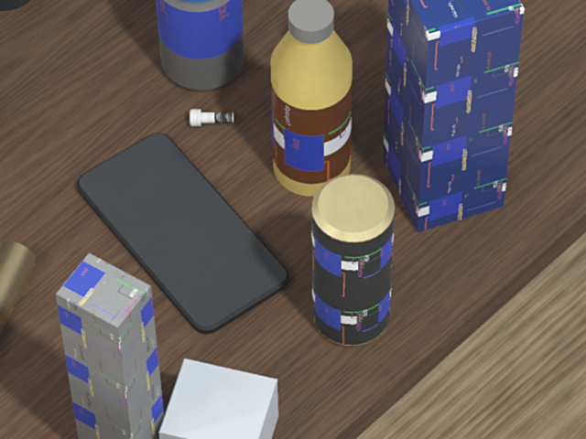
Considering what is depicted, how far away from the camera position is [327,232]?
1.63m

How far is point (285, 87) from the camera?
5.611 ft

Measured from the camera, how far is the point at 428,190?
1.75m

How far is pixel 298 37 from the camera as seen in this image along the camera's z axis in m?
1.68

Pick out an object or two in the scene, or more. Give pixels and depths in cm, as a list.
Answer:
- bottle (310,100): 171.1 cm
- bolt (208,117): 183.2 cm

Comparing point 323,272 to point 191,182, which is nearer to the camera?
point 323,272

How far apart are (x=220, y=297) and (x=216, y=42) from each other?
0.622ft

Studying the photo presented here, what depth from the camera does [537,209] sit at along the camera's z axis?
179.6 cm

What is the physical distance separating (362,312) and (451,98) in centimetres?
15.5

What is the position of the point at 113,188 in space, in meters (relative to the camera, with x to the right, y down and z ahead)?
(-0.126, -0.022, 1.799)

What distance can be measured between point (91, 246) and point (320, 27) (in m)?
0.24

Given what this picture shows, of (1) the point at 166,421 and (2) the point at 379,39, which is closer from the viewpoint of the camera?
(1) the point at 166,421

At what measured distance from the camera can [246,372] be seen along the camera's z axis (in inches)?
65.52

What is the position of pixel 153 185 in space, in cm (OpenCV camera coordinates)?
(-9.8, -2.4, 180.0)

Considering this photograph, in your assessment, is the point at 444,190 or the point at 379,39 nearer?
the point at 444,190

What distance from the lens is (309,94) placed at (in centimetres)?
170.6

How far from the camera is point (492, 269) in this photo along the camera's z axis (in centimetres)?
176.8

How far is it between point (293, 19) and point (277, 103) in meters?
0.08
